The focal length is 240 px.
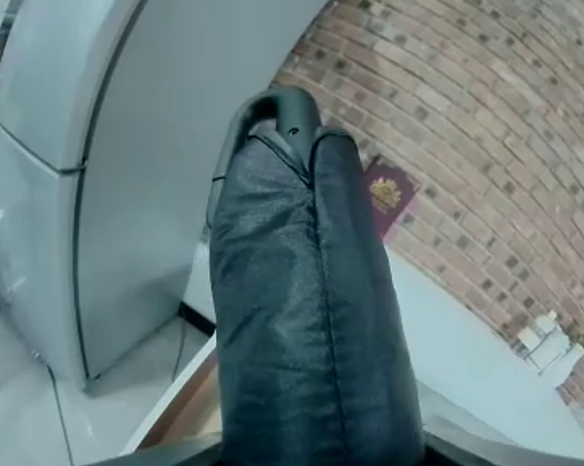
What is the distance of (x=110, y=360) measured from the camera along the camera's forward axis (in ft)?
2.225

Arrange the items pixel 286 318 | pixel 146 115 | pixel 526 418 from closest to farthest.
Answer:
pixel 286 318 < pixel 146 115 < pixel 526 418

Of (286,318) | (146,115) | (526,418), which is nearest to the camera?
(286,318)

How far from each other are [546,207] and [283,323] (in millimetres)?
988

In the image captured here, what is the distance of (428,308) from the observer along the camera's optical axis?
2.224ft

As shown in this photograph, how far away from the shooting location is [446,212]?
707 millimetres

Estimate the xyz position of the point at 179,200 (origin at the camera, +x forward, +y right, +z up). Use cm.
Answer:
(72.2, -32.4, 10.3)

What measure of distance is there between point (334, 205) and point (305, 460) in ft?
0.277

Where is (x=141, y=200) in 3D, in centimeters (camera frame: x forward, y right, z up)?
(57.8, -36.1, 9.2)

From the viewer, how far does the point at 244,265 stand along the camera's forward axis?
89 mm

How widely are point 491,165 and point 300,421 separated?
35.19 inches

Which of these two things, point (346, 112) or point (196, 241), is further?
point (196, 241)

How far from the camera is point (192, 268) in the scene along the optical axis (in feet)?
3.223

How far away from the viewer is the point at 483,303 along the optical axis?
0.689 meters

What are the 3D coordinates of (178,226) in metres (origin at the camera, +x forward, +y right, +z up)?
(0.779, -0.359, 0.032)

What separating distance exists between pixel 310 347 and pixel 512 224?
914 millimetres

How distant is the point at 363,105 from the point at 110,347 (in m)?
1.102

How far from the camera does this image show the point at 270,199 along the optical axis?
3.95 inches

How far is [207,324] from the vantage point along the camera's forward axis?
102.0cm

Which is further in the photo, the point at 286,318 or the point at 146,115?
the point at 146,115

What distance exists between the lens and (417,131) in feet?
2.317

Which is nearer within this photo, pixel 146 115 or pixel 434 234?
pixel 146 115

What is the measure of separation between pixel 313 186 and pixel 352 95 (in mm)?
799
